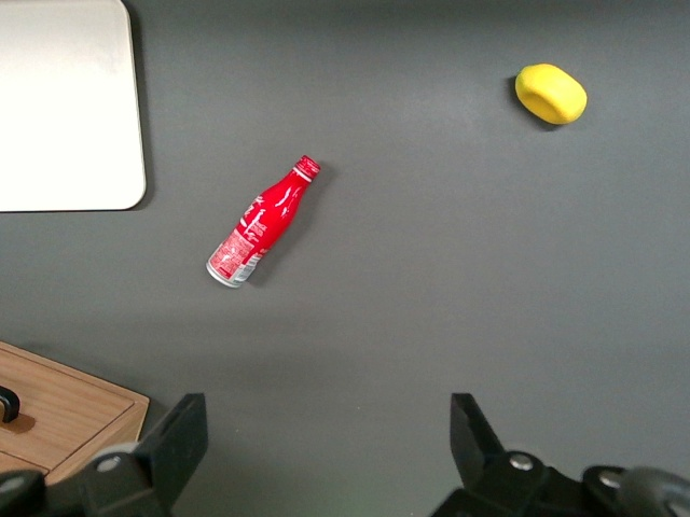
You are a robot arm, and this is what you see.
<question>Before approaching the coke bottle at <262, 223>, how far must I move horizontally and vertically to be lined up, in metres? Reply in plain English.</question>
<answer>0.098 m left and 0.051 m up to line up with the coke bottle at <262, 223>.</answer>
<question>How far ahead along the tool axis is the coke bottle at <262, 223> from the TCP, in metres? Tell me briefly.</question>
<answer>0.355 m or so.</answer>
